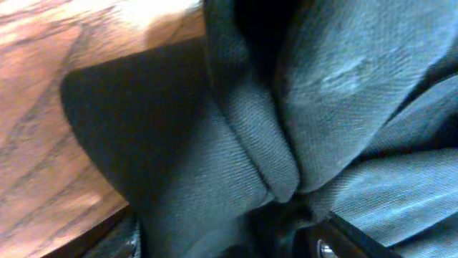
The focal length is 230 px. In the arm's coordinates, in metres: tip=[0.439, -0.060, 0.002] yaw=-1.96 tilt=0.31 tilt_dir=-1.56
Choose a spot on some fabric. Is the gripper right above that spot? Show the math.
Fabric: at (298, 104)
Spot straight below the gripper: (227, 211)
Gap right in the picture ≈ 0.013 m
Gap up in the picture ≈ 0.050 m
Picture right, in the arm's axes = (cos(yaw), sin(yaw)) = (cos(-1.96), sin(-1.96)) = (-0.379, -0.925)
Picture up, in the arm's axes = (-sin(yaw), cos(yaw)) = (0.925, -0.379)
Move = gap right · picture right + gap up · picture up = 0.013 · (-0.379, -0.925) + 0.050 · (0.925, -0.379) = (0.041, -0.031) m
New position = tip + move = (0.439, -0.060) + (0.041, -0.031) = (0.480, -0.091) m
Distance to move = √(0.041² + (-0.031)²) = 0.051 m
Lined up (within 0.02 m)? 0.051 ≥ 0.02, so no
